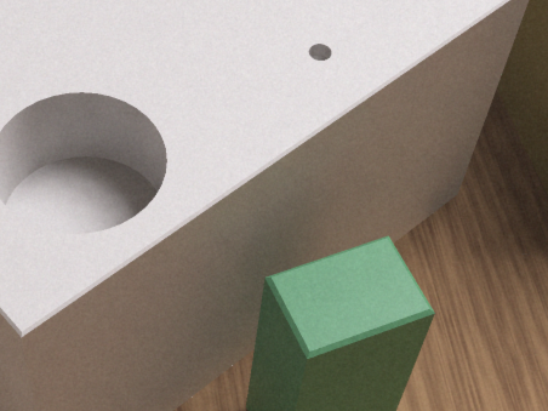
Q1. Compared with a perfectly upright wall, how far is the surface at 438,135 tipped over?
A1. 0 deg

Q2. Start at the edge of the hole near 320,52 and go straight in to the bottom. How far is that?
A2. 3 millimetres

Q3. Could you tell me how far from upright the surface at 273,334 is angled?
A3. 0 deg

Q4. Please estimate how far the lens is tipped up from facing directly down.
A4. 36 deg

